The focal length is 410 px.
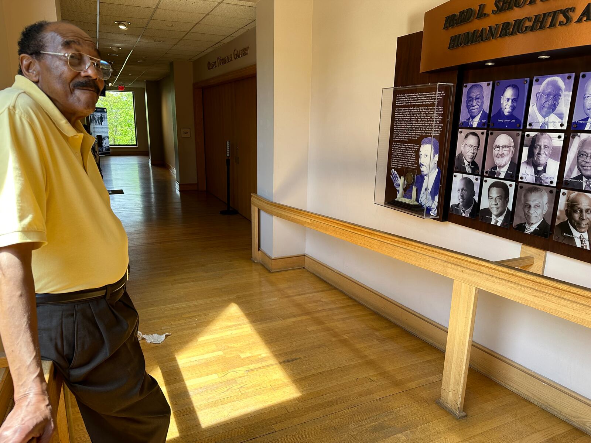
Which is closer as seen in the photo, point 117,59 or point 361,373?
point 361,373

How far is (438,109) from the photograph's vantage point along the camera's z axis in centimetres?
282

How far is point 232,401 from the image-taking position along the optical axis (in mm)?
2506

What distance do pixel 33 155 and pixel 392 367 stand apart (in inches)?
102

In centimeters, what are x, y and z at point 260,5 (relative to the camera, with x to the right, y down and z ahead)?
(-39, -242, 456)

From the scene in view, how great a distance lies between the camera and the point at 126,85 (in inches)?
698

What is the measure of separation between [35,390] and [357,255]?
3369mm

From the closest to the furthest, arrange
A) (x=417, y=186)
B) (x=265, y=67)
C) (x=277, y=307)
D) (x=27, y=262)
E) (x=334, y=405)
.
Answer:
(x=27, y=262)
(x=334, y=405)
(x=417, y=186)
(x=277, y=307)
(x=265, y=67)

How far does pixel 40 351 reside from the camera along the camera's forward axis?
1.15m

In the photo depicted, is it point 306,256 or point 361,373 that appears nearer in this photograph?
point 361,373

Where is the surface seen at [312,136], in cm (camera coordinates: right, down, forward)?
(20, -98, 466)

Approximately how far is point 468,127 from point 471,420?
1.80 m

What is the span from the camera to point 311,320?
3.60 meters

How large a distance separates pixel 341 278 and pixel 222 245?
7.19 ft

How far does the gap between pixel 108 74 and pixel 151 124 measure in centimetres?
1501

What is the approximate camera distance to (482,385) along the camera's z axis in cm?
268

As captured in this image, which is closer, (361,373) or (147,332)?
(361,373)

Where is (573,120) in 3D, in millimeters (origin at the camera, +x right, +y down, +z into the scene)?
(1443, -526, 2115)

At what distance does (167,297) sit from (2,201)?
3252 mm

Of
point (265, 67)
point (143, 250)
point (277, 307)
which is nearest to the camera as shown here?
point (277, 307)

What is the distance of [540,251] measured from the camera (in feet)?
7.77

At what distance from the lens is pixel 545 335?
8.05 feet

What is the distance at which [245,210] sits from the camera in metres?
7.60
